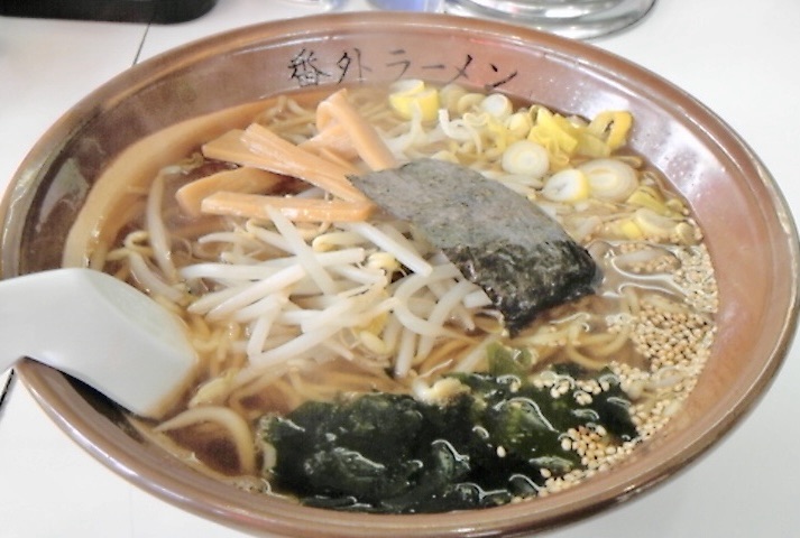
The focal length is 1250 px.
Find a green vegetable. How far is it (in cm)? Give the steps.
Position in the image: (435, 443)
Edge pixels: (270, 470), (627, 416)
Size in pixels = sqrt((627 - 270)**2 + (470 - 416)**2) = 361 px
Actual size ~ 9.0 cm
Depth = focal length * actual size / size in pixels = 1250 * 9.0 / 361 = 31.2 cm
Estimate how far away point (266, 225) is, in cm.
36.6
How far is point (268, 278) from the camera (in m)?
0.348
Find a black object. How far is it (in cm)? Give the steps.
Position in the image: (487, 235)
Edge pixels: (370, 173), (581, 296)
Size in pixels = sqrt((581 - 370)**2 + (296 - 173)**2) = 244 px
Actual size ~ 6.8 cm
Depth = focal length * actual size / size in pixels = 1250 * 6.8 / 244 = 34.8 cm
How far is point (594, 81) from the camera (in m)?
0.396
